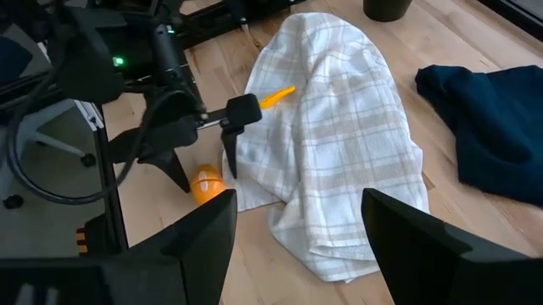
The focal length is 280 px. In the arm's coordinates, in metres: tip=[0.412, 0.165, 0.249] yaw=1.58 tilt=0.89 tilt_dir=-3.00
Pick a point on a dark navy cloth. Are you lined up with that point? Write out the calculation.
Dark navy cloth: pixel (487, 104)
Going straight down, the gripper lands at: (317, 271)
Error right in the picture ≈ 0.246 m
Error up in the picture ≈ 0.206 m
Picture right, in the arm's axes = (cos(yaw), sin(yaw)) = (cos(1.58), sin(1.58)) = (-0.009, 1.000)
Picture up, in the arm's axes = (-sin(yaw), cos(yaw)) = (-1.000, -0.009)
Move = error right × picture right + error up × picture up = 0.246 × (-0.009, 1.000) + 0.206 × (-1.000, -0.009) = (-0.208, 0.244) m
Goal = tip + move = (0.412, 0.165) + (-0.208, 0.244) = (0.204, 0.409) m
Distance to move = √((-0.208)² + 0.244²) = 0.321 m
Lined up (within 0.02 m)? 0.321 ≥ 0.02, so no
